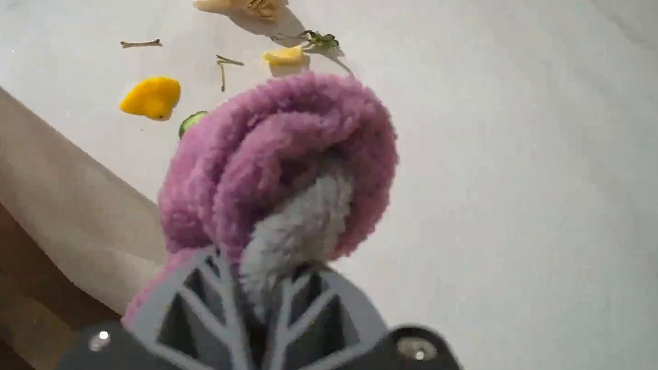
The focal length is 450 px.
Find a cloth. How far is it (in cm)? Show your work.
Pixel: (298, 149)
Opposite edges: (192, 126), (288, 260)
Size in the image = √((288 − 192)² + (260 − 126)²) = 165 px
Actual size ≈ 3.9 cm
Distance = focal length × actual size / size in the image = 450 × 3.9 / 165 = 10.6 cm
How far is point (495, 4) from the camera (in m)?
0.447
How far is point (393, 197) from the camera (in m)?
0.263
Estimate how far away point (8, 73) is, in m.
0.284
